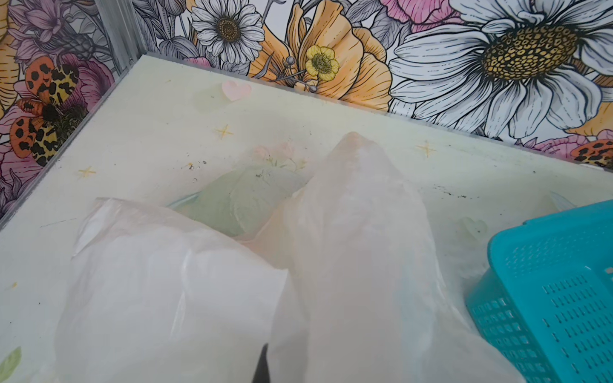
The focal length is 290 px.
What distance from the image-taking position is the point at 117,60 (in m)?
0.51

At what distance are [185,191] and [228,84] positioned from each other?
0.22m

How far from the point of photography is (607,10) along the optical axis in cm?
38.7

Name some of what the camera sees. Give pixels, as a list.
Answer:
- bag [169, 305]

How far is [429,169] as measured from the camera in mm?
470

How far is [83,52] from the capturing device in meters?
0.43

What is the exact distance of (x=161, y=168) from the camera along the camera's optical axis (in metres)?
0.39

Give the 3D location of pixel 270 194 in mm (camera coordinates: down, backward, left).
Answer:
(3, -401, 54)

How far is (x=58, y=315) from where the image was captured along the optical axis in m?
0.28

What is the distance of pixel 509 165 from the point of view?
504 millimetres

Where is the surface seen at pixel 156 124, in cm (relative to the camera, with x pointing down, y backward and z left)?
(-9.8, -43.0, 23.6)

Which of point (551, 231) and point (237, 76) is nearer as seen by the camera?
point (551, 231)

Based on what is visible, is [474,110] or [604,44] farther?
[474,110]

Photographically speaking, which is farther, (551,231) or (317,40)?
(317,40)

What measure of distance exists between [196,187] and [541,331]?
387 mm

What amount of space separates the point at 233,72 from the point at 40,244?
1.313 ft

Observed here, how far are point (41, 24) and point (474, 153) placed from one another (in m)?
0.67

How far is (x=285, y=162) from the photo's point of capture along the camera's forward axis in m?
0.43
